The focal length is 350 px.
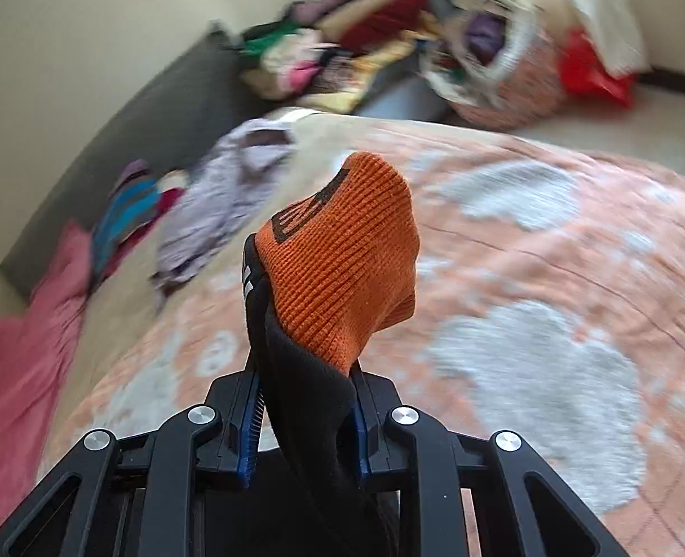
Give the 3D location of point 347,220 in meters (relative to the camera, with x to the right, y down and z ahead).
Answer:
(0.001, -0.016, 0.093)

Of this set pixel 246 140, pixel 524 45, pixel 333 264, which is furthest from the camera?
pixel 524 45

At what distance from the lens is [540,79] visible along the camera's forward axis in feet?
2.964

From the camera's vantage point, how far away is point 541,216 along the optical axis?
24.6cm

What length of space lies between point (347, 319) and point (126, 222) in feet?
5.565

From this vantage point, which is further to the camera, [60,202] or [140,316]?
[60,202]

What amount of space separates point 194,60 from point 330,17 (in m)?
0.834

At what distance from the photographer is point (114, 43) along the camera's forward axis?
4.631 ft

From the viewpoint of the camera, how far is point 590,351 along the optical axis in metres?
0.162

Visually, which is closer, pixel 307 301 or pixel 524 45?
pixel 307 301

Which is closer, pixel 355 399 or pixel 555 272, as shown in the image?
pixel 355 399

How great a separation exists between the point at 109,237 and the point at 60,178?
2.612ft

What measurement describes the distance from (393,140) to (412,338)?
0.364 metres

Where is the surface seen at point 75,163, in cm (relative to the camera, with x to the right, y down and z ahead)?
(-160.5, -69.6, 155.4)

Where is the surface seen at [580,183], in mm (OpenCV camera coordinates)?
(207, -77, 237)

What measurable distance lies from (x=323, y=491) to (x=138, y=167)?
1.828 m

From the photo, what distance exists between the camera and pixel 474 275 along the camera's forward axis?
0.840 feet

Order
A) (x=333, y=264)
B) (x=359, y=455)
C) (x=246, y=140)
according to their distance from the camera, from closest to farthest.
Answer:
(x=359, y=455), (x=333, y=264), (x=246, y=140)

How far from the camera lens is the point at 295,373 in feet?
0.277

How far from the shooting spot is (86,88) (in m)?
1.460

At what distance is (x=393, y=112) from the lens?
130.3 centimetres

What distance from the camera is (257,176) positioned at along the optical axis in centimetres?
71.5

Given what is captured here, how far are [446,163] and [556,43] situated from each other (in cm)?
104.2
